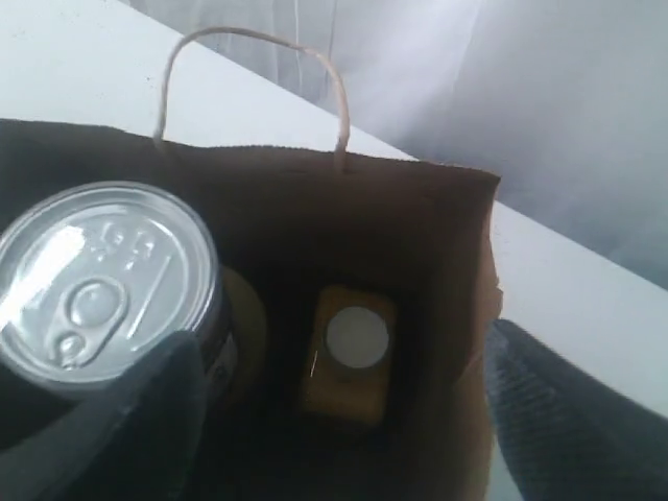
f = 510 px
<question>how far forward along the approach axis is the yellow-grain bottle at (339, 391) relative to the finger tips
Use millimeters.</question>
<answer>145</answer>
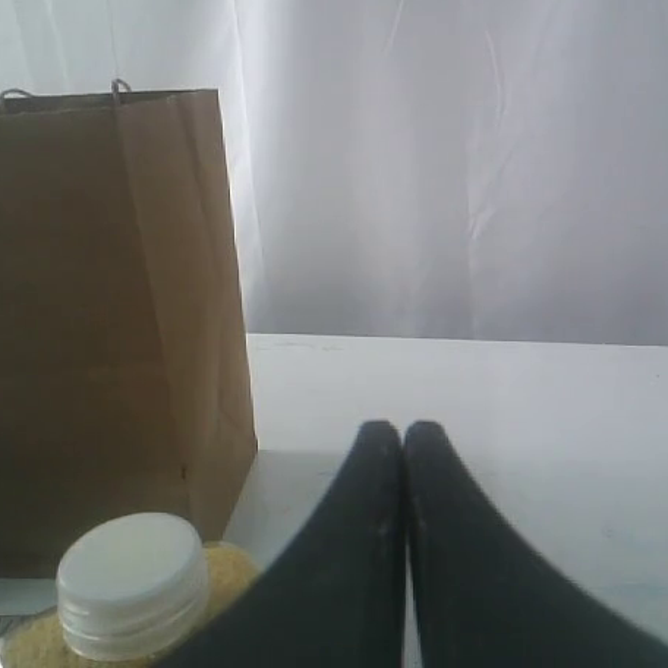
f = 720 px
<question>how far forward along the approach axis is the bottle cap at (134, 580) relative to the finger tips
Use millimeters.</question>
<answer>59</answer>
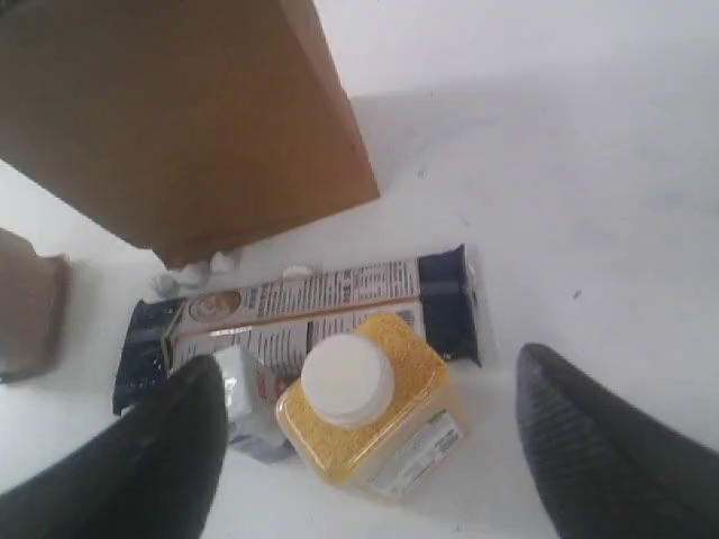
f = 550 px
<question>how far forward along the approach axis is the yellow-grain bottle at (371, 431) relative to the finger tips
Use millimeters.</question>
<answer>108</answer>
